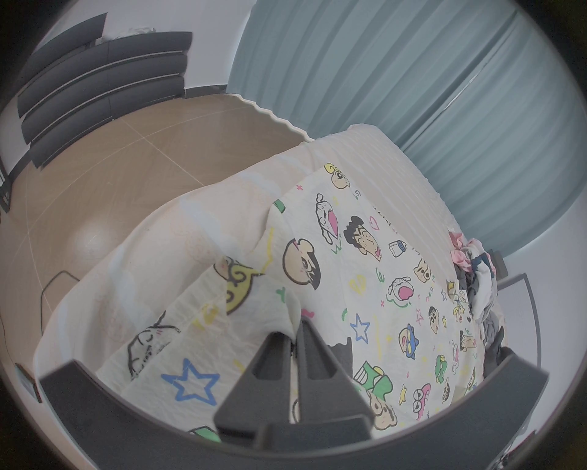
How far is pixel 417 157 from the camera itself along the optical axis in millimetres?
929

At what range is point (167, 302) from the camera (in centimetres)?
7.8

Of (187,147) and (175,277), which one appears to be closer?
(175,277)

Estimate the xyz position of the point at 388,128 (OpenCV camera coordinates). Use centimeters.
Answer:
(69.4, -77.5, 90.9)

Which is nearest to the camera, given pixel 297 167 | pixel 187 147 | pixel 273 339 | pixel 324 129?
pixel 273 339

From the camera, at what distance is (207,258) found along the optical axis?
0.10 meters

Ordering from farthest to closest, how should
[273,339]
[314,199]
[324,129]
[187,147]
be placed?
[324,129] → [187,147] → [314,199] → [273,339]

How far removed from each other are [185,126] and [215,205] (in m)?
1.07

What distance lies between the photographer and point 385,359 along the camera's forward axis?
0.368 ft

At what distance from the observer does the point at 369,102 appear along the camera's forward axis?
86.1 cm

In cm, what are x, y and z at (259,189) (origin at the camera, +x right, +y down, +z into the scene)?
(-3.6, -4.7, 16.2)

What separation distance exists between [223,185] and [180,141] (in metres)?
0.88

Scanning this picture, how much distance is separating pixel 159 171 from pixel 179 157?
0.418ft

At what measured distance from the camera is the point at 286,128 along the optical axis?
121.3cm

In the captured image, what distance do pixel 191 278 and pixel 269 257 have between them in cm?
5.4

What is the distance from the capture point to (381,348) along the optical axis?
0.12m

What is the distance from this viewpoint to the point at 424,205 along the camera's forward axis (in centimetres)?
45.7

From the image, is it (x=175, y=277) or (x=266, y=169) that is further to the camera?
(x=266, y=169)

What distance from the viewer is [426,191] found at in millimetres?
612

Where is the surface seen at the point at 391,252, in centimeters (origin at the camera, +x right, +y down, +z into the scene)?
(13.6, 2.5, 19.9)

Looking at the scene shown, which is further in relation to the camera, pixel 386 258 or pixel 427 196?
pixel 427 196

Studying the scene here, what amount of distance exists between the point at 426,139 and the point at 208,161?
55.30 inches

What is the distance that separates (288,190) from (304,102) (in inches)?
53.65
